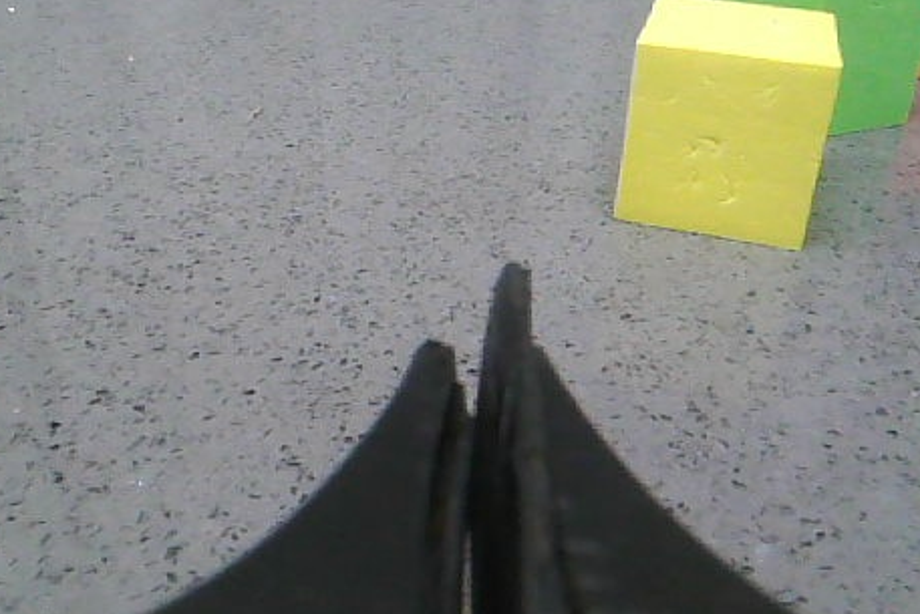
- Give the horizontal direction the yellow cube @ (733, 95) has to move in to be centred in the image.
- Left.
- Can you tell me if the yellow cube @ (733, 95) is narrow enough for a gripper that opens to 10 cm? Answer yes or no.
- Yes.
